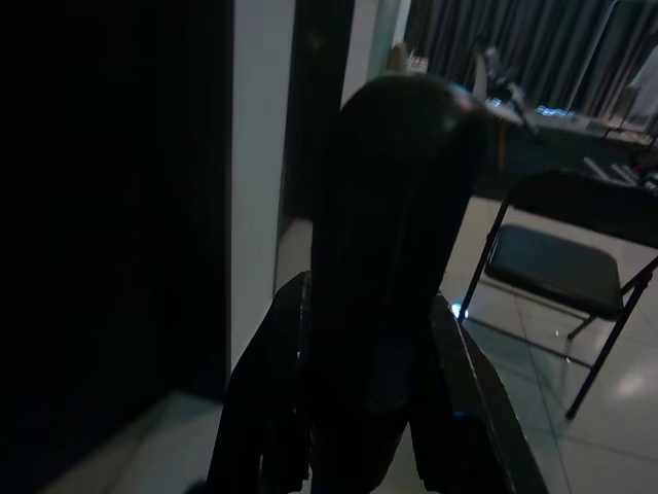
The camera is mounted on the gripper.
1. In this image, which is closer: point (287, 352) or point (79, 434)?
Looks like point (287, 352).
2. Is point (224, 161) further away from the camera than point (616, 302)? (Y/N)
N
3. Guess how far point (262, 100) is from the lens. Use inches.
I'd estimate 32.7 inches.
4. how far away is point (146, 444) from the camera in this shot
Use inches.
It's 36.6 inches away.
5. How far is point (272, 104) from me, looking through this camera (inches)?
About 33.9 inches from the camera.
